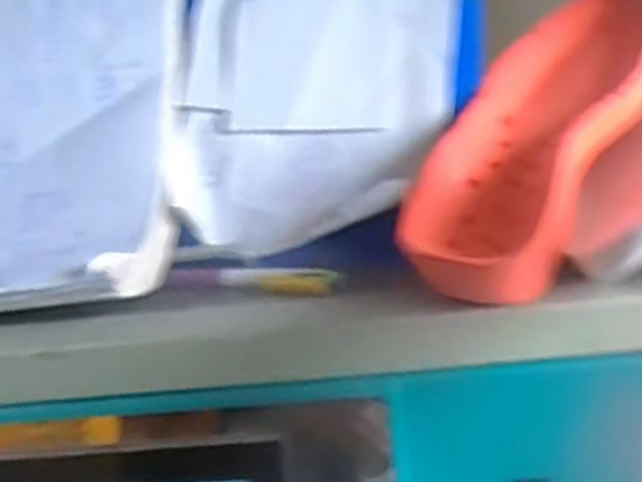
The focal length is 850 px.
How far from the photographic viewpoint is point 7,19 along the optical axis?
739 mm

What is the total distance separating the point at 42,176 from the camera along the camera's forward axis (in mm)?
683

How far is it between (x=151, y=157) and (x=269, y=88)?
10.8 centimetres

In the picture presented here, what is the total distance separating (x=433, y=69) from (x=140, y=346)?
1.005 feet

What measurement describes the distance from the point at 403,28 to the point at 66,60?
0.279m

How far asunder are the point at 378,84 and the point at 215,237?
0.569ft

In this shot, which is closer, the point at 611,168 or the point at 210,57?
the point at 611,168

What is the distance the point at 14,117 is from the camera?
70.7 centimetres

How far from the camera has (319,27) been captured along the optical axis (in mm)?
693

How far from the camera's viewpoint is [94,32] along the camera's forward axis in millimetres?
718

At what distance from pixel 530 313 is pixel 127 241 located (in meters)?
0.301

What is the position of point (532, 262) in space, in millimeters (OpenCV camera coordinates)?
(133, 14, 527)

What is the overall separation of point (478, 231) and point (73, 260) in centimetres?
28.5

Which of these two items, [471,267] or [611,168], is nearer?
[471,267]

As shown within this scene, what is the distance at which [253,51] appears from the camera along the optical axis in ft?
2.299

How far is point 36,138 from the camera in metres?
0.698

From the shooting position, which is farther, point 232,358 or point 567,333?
point 232,358

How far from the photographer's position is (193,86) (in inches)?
27.52

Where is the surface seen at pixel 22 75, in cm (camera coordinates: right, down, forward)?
(-24.7, -13.7, 71.7)

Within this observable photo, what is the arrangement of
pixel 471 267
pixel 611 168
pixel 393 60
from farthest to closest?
pixel 393 60 → pixel 611 168 → pixel 471 267

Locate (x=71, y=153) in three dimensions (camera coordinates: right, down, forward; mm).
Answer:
(-197, -69, 682)

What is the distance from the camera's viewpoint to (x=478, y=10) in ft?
2.220

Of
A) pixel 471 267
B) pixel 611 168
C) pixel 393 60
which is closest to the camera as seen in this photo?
pixel 471 267
